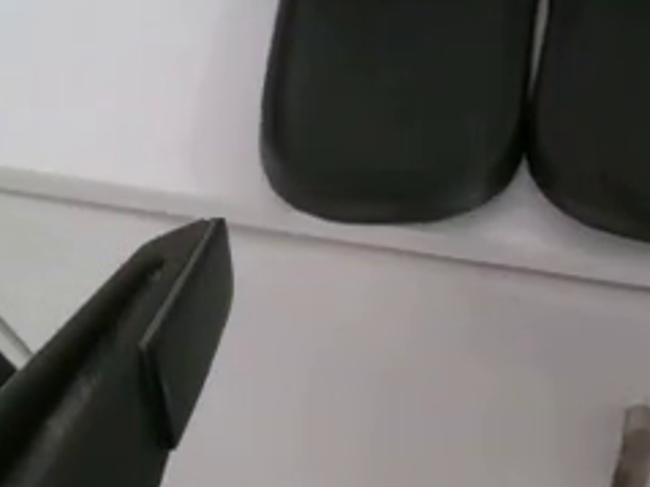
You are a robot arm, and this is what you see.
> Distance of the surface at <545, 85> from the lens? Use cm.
Around 29.5 cm.
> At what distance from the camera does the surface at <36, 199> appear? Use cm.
35.9 cm, roughly.
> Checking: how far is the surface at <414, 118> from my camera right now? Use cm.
30.1 cm or so.
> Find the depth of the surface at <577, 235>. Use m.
The surface at <577, 235> sits about 0.290 m away.
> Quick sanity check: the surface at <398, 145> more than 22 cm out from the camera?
yes
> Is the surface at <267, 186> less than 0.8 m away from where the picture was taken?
yes
